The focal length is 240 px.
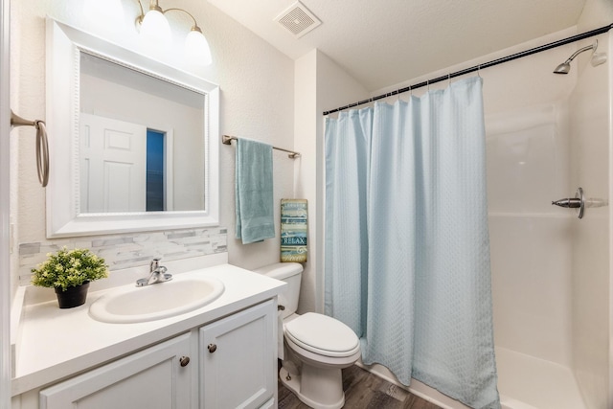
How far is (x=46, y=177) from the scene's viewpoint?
0.63 m

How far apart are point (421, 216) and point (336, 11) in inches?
53.1

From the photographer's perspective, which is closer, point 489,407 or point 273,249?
point 489,407

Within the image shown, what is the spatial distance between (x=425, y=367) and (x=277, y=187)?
4.81 feet

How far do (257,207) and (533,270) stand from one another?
1938mm

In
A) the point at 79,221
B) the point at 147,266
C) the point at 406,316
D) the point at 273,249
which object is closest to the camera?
the point at 79,221

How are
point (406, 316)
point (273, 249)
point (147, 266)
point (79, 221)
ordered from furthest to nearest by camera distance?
1. point (273, 249)
2. point (406, 316)
3. point (147, 266)
4. point (79, 221)

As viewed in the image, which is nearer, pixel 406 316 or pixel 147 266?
pixel 147 266

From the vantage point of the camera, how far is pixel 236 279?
1.20m

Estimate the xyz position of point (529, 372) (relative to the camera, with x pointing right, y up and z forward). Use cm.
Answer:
(143, -107, 154)

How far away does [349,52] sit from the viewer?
1851 mm

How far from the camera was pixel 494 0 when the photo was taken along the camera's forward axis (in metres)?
1.37

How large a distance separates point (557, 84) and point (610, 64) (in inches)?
34.0

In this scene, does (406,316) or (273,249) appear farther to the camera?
(273,249)

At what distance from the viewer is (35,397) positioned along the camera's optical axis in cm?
58

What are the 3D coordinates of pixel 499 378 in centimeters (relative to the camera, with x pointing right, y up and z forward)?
(120, -108, 149)

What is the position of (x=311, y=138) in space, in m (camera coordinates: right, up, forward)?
(0.04, 0.51, 1.85)

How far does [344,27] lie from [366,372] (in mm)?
2293

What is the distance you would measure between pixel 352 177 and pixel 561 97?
1.45 meters

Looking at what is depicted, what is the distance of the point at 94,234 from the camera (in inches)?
39.7

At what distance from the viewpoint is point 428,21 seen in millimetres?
1532

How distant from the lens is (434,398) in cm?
136

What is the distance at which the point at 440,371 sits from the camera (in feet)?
4.41
